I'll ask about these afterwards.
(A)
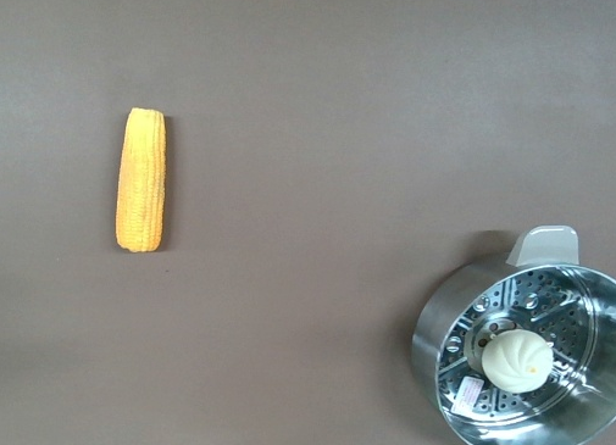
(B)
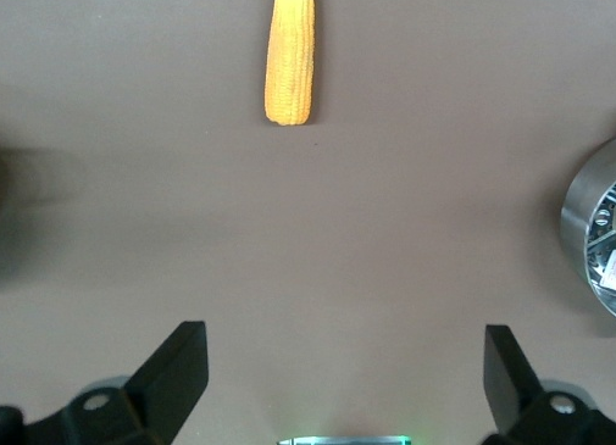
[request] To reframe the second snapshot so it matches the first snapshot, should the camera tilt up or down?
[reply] Up.
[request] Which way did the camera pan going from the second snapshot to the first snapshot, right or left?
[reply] Right.
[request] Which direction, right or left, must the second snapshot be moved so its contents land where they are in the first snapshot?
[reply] Left.
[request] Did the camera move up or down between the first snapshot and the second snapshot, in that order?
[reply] Down.
